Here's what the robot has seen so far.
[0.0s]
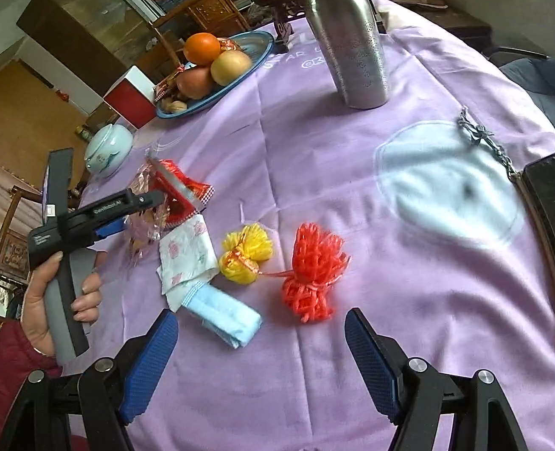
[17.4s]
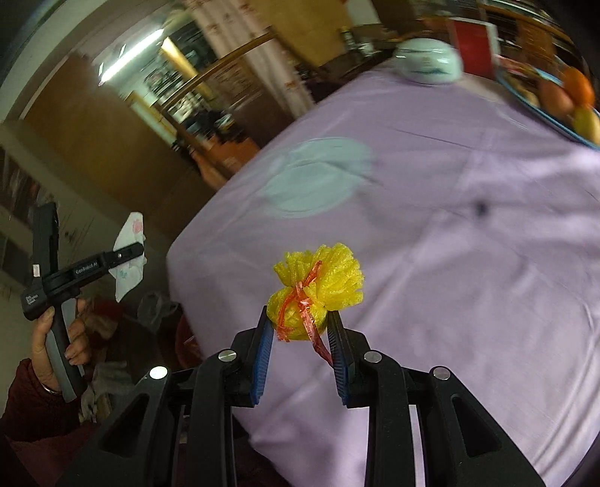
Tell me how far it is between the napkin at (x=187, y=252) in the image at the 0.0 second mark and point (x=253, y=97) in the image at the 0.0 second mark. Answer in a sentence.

The direct distance between the napkin at (x=187, y=252) in the image at the 0.0 second mark and point (x=253, y=97) in the image at the 0.0 second mark works out to 11.1 inches.

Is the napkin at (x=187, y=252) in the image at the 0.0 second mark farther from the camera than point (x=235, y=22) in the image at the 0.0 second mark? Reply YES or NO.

NO.

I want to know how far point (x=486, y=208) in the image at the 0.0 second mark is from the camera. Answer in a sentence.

From the lens, point (x=486, y=208) in the image at the 0.0 second mark is about 7.0 inches away.

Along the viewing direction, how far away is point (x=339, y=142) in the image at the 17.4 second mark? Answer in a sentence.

In camera coordinates, point (x=339, y=142) in the image at the 17.4 second mark has a depth of 12.6 inches.

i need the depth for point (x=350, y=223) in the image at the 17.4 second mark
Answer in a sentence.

Point (x=350, y=223) in the image at the 17.4 second mark lies at roughly 9.8 inches from the camera.

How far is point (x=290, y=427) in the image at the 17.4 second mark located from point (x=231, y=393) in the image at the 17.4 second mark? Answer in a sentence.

Point (x=290, y=427) in the image at the 17.4 second mark and point (x=231, y=393) in the image at the 17.4 second mark sit about 6.1 inches from each other.

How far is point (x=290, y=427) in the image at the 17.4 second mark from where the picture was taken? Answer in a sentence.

From where the picture was taken, point (x=290, y=427) in the image at the 17.4 second mark is about 6.6 inches away.

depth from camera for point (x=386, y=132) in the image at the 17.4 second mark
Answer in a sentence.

Point (x=386, y=132) in the image at the 17.4 second mark appears at a camera distance of 11.5 inches.

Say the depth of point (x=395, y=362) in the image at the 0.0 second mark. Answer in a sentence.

The depth of point (x=395, y=362) in the image at the 0.0 second mark is 2.8 inches.

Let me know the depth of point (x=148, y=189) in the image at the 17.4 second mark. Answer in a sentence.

Point (x=148, y=189) in the image at the 17.4 second mark appears at a camera distance of 53.2 inches.

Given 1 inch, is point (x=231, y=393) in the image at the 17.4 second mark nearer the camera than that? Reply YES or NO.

NO.

